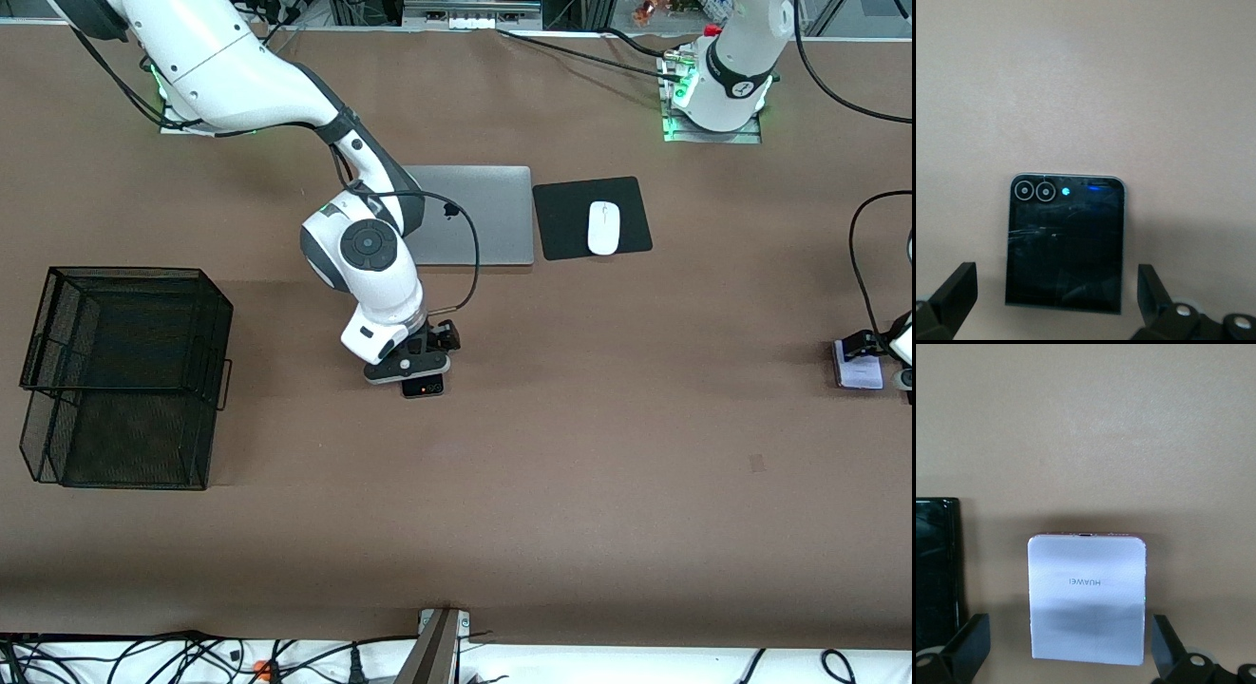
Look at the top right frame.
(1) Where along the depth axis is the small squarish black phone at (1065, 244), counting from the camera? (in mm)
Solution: 169 mm
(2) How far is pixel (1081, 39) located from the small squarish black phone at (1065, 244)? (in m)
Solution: 0.135 m
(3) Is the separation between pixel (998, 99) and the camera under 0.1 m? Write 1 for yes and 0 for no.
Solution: 0
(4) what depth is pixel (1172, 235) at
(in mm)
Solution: 177 mm
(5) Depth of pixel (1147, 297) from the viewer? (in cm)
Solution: 12.9 cm
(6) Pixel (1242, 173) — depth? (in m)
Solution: 0.175 m
